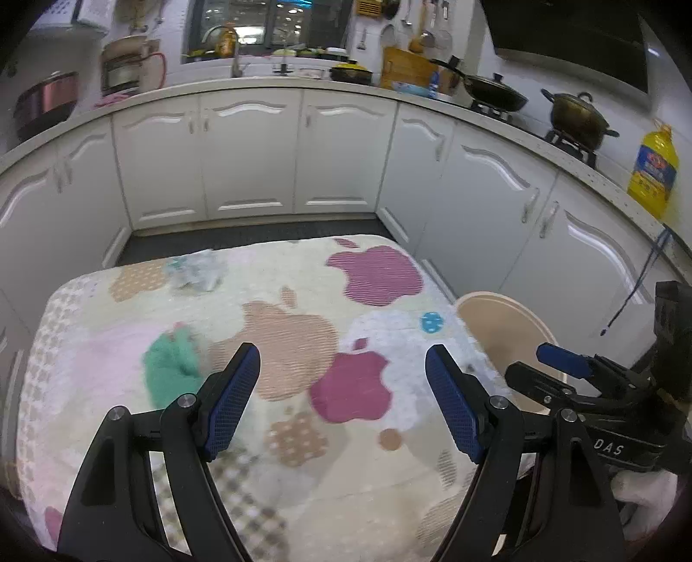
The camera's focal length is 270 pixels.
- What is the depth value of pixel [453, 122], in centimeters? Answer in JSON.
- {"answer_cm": 77.4}
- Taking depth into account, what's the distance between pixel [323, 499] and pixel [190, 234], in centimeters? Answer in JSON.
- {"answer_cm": 138.2}
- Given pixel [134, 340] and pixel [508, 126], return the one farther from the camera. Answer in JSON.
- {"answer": "pixel [508, 126]"}
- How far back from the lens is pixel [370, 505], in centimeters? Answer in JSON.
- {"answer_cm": 15.2}
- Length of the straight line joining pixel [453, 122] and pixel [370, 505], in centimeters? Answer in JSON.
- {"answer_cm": 104.7}
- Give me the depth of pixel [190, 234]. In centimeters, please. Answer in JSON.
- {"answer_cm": 121.4}
